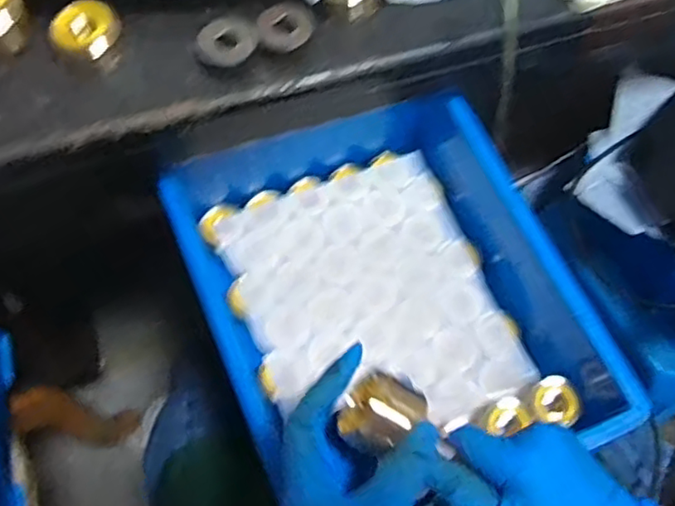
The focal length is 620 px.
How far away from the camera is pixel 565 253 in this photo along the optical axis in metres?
0.722

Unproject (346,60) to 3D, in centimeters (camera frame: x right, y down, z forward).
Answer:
(0.7, -15.1, 49.1)

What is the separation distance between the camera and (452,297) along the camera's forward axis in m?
0.550

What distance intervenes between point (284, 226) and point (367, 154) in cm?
11.5

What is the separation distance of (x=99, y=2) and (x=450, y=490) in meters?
0.380

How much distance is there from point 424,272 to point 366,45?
203 mm

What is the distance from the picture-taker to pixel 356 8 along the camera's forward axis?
18.55 inches

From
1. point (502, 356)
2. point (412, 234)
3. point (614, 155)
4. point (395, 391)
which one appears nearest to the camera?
point (395, 391)

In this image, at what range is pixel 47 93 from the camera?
44.0 cm

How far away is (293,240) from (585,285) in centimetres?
36.5

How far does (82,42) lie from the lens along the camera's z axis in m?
0.429

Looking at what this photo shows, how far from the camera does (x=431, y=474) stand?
0.315 m

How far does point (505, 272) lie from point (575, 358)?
0.318 ft

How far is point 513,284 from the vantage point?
0.551 meters

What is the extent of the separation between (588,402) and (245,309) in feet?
0.965

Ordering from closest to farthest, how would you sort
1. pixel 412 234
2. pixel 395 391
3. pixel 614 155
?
pixel 395 391
pixel 412 234
pixel 614 155

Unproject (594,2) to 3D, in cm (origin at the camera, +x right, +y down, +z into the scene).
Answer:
(19.8, -19.3, 47.3)

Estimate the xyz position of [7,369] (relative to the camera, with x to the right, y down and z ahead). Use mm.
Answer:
(-343, 122, 664)

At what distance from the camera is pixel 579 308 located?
0.452 m

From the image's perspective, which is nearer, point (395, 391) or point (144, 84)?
point (395, 391)

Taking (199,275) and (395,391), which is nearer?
(395,391)

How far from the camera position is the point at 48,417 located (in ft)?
2.566

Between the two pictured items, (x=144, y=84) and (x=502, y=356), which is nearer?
(x=144, y=84)
